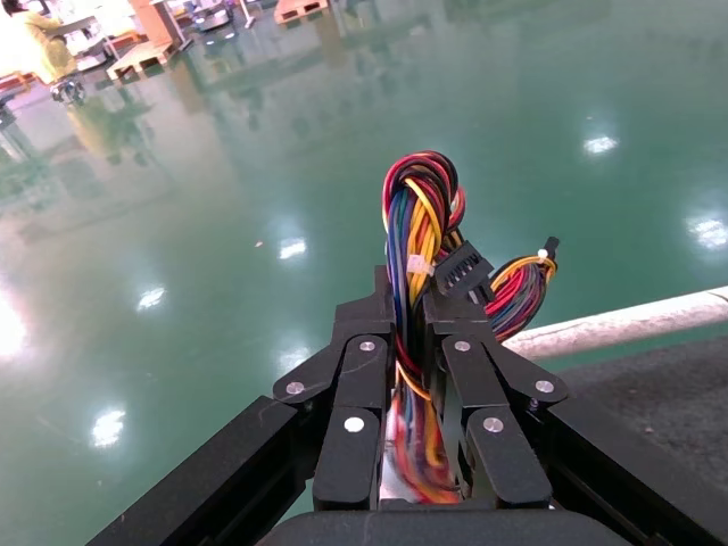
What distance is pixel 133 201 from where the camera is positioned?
2941mm

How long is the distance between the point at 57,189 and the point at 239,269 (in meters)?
2.08

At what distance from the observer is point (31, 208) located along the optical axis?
10.754 feet

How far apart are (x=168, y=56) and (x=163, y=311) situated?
178.01 inches

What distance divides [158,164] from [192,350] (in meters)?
1.90

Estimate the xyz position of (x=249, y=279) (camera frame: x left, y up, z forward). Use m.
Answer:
(0.479, -0.026, 2.092)

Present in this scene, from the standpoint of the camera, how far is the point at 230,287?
208.0 centimetres

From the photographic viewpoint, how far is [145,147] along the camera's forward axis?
3.60 metres

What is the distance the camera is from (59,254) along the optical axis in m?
2.68

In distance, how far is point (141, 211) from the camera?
2.83 meters

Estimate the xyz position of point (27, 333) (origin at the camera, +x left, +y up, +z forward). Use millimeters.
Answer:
(1486, -269, 2196)

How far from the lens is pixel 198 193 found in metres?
2.81

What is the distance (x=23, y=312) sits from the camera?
234.6 centimetres

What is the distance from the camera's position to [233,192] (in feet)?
8.87

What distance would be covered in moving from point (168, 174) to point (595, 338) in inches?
122.62

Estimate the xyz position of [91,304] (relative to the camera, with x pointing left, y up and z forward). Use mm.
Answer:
(1234, -142, 2254)

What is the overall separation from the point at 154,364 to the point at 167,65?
446.6cm

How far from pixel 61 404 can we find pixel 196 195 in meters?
1.36
